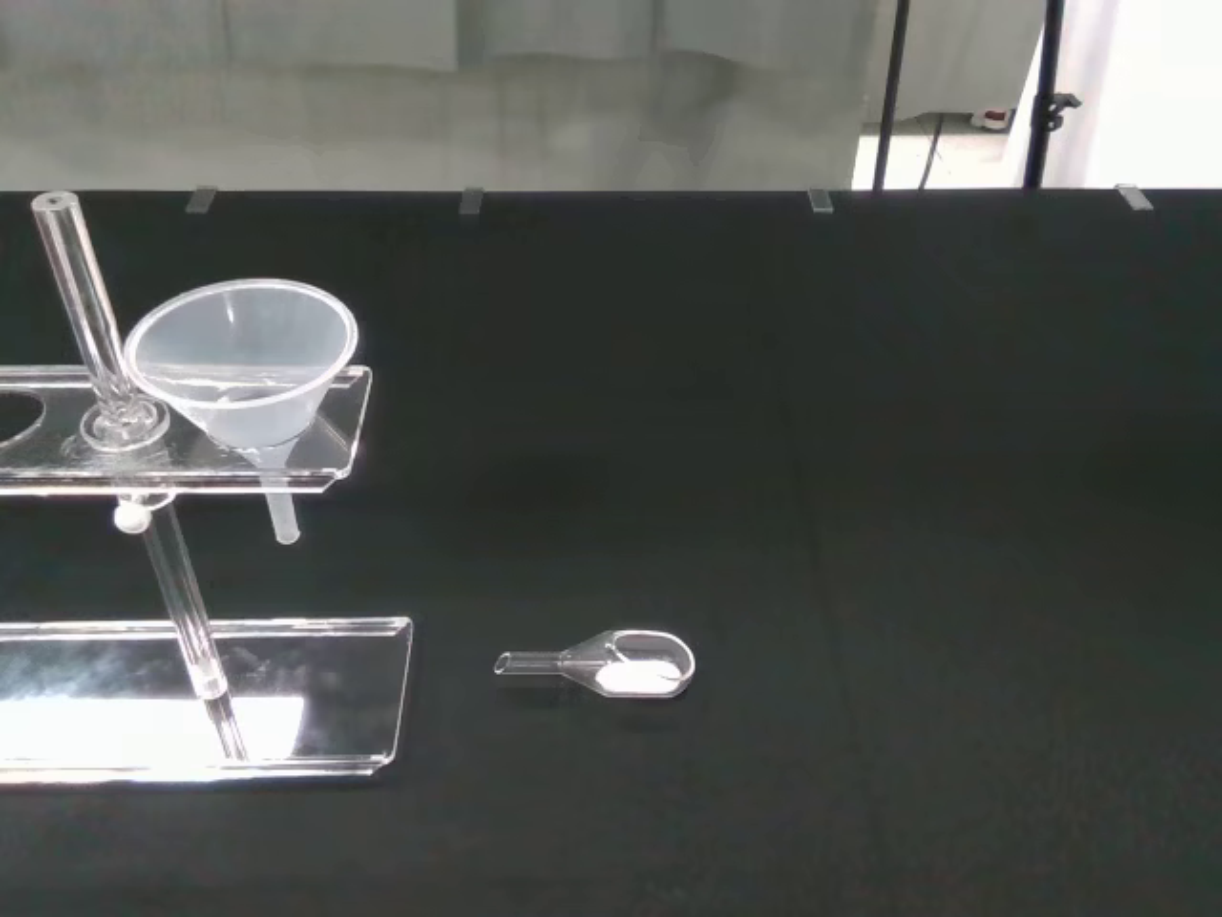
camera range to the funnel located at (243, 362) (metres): 0.492
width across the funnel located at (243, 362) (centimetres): 7.4
